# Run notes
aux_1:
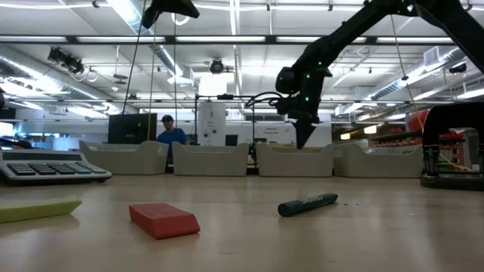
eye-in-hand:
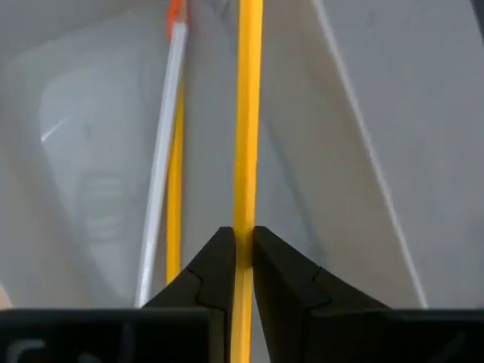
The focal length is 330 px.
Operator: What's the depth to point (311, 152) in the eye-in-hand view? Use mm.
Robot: 167 mm.
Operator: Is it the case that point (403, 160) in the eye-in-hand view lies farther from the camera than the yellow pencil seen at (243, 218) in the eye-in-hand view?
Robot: Yes.
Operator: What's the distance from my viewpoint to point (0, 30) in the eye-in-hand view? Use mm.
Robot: 153 mm.
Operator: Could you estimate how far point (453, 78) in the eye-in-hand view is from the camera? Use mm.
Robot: 201 mm.
